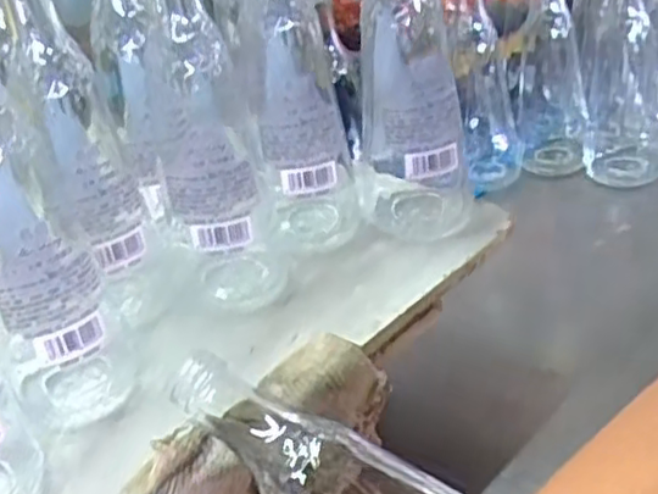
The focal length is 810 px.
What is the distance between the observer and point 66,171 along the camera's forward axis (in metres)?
0.411

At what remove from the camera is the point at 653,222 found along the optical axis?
2.307 ft

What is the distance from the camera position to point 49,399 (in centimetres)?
40.3

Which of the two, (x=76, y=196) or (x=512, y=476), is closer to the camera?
(x=76, y=196)

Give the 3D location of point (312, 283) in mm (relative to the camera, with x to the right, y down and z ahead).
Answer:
(-10, 21, 479)

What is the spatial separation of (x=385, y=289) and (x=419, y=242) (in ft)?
0.161

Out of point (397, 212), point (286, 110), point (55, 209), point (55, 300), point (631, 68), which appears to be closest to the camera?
point (55, 300)

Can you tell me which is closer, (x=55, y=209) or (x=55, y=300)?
(x=55, y=300)

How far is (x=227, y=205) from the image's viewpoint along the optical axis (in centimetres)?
43.2

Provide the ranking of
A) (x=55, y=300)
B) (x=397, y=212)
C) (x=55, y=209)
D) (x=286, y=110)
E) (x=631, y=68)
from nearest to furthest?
(x=55, y=300), (x=55, y=209), (x=286, y=110), (x=397, y=212), (x=631, y=68)

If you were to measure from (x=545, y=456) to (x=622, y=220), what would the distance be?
11.46 inches

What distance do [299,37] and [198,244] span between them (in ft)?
0.425

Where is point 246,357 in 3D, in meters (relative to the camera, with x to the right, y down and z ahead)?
(-0.044, 0.059, 0.438)

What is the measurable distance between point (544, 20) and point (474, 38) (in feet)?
0.229

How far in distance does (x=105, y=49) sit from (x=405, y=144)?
7.10 inches

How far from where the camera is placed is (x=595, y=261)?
68.4 centimetres

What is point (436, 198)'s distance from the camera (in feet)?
1.692

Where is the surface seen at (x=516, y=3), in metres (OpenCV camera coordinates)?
(0.188, -0.244, 0.804)

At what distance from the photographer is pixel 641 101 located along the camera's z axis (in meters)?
0.779

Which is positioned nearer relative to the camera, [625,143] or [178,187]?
[178,187]

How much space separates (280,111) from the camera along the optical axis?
460 millimetres

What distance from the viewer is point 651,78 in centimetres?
75.3

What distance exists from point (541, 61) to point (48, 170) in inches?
21.22
